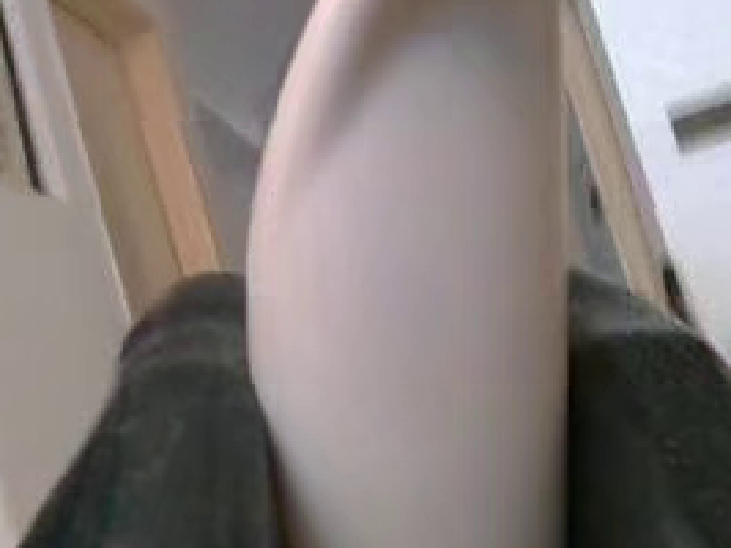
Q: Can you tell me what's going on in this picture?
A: A large, pale, smooth curved object fills the middle of the view between two dark gripper fingers, with pale surfaces and light wood-coloured frames behind it.
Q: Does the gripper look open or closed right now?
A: It looks open, with its two dark fingers apart on either side of a pale object.
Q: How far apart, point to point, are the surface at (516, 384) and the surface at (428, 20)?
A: It's about 2.2 cm.
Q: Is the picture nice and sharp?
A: No, it's blurry and low in detail.
